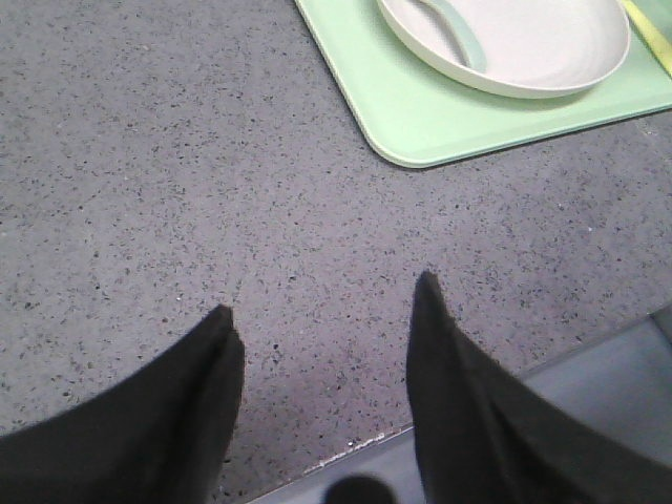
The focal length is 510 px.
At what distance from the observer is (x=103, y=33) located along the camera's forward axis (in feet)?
1.210

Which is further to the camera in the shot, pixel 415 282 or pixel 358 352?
pixel 415 282

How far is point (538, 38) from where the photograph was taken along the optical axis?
45.0 cm

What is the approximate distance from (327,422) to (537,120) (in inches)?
10.96

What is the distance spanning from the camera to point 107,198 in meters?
0.303

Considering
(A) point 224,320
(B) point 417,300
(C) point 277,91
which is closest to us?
(A) point 224,320

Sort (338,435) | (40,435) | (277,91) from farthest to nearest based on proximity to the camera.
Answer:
(277,91) > (338,435) > (40,435)

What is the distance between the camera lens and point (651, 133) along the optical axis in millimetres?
418

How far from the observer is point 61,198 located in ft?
0.979

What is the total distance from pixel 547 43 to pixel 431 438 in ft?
1.415

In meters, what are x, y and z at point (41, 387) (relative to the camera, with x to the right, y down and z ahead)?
(-0.141, 0.076, 0.247)

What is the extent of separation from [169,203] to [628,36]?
0.399 m

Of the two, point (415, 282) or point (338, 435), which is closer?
point (338, 435)

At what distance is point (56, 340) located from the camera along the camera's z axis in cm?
25.9

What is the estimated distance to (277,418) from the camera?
10.20 inches

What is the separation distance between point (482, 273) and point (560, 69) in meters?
0.217

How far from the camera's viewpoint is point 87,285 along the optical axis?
0.905 ft

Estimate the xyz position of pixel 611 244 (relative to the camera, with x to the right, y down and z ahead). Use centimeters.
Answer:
(18.7, 1.1, 35.4)

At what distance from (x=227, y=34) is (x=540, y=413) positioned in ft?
1.233

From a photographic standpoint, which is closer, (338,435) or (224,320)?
(224,320)

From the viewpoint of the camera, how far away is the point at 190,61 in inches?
14.57

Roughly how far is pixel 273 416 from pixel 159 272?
0.329ft

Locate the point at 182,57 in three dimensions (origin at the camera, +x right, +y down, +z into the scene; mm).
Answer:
(-111, -123, 370)
